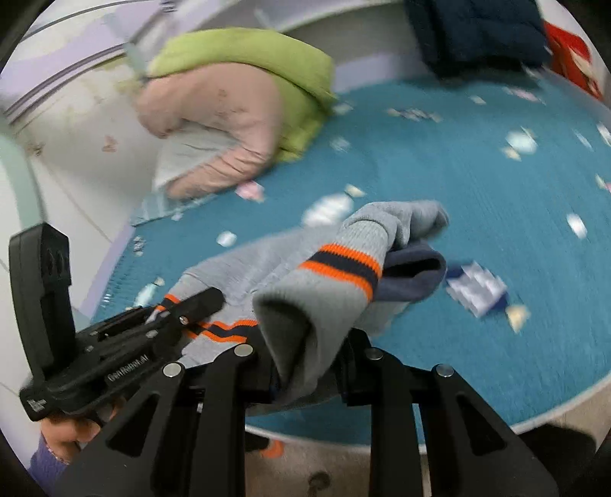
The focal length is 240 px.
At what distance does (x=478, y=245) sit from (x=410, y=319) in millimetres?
145

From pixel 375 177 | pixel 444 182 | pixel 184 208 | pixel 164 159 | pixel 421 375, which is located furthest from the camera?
pixel 184 208

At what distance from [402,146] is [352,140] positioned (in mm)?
152

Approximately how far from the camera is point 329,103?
0.663 m

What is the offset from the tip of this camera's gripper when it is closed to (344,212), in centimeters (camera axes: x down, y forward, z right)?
(-10.4, 28.4, 7.0)

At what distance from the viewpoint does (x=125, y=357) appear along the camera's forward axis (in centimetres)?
8.5

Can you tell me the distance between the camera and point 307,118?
0.636 m

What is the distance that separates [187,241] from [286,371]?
2.035 feet

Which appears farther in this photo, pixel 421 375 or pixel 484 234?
pixel 484 234

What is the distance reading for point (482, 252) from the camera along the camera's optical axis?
10.03 inches

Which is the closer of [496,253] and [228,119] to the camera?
[496,253]

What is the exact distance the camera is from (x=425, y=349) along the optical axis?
0.729 feet

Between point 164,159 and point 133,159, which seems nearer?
point 164,159

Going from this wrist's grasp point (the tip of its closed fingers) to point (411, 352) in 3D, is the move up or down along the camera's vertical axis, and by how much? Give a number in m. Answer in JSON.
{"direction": "down", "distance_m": 0.077}

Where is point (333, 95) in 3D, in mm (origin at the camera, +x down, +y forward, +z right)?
(-515, 656, 97)

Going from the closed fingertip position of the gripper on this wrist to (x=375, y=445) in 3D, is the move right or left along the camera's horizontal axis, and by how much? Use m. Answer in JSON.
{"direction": "right", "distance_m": 0.017}

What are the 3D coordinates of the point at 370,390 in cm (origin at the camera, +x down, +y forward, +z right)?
(4.5, 6.5, 2.1)

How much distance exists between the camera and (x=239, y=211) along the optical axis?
0.573 metres

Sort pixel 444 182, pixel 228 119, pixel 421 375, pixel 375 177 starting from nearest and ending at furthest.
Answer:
pixel 421 375
pixel 444 182
pixel 375 177
pixel 228 119

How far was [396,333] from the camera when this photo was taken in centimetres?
25.0

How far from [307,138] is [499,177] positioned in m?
0.516

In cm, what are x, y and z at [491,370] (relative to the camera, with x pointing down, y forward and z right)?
(12.9, 17.0, 20.1)

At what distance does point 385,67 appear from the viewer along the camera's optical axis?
2.556 feet

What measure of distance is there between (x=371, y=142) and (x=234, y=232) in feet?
1.305

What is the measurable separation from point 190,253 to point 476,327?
1.982ft

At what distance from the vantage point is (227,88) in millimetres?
479

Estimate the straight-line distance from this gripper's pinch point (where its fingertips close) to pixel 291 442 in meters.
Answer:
0.211
